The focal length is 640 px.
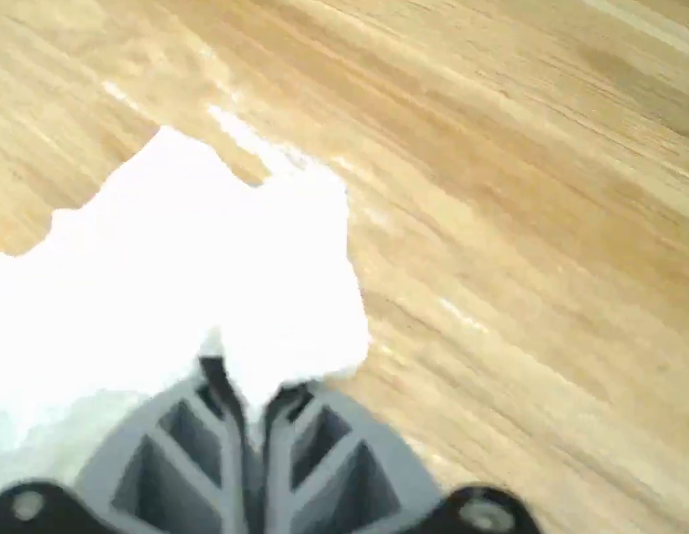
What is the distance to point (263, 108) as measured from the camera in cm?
17.1

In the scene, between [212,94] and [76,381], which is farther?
[212,94]

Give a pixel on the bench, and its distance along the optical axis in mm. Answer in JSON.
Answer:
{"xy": [604, 243], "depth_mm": 169}

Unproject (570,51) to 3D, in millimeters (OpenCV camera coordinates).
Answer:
(81, -75, 225)

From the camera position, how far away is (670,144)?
0.667 feet

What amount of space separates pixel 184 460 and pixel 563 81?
18.0 cm

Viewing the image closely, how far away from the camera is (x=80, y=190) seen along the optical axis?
0.140 m

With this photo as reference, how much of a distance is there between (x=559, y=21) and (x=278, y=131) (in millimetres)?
134

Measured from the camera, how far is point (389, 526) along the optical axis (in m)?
0.075

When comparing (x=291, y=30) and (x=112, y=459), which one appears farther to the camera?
(x=291, y=30)

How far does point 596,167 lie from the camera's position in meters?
0.187

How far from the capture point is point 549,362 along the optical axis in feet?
0.466

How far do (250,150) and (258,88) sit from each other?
0.026m

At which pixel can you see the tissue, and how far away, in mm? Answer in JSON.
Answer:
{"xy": [115, 291], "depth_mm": 119}

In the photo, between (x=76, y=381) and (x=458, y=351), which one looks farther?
(x=458, y=351)

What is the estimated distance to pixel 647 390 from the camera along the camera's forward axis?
0.472 feet

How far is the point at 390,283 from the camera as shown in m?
0.145

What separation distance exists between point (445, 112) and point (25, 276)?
4.93 inches

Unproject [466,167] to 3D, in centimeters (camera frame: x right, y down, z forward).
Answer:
(3.4, -2.6, 17.4)
